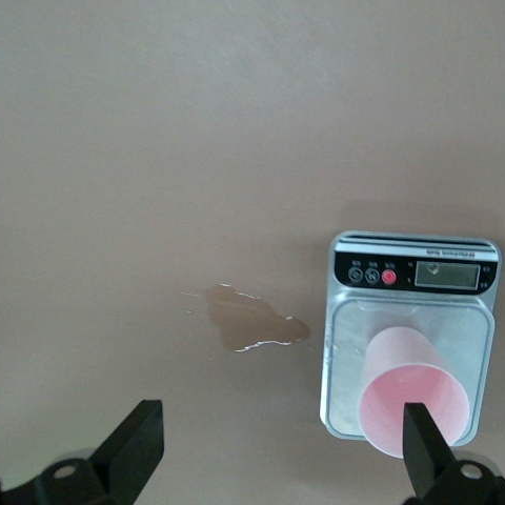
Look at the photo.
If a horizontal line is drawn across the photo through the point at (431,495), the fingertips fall above it.
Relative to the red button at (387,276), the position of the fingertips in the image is lower.
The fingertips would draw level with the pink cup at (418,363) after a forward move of 0.125 m.
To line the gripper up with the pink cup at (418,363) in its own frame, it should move 0.087 m right and 0.025 m down.
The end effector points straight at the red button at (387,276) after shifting 0.077 m right and 0.029 m up.
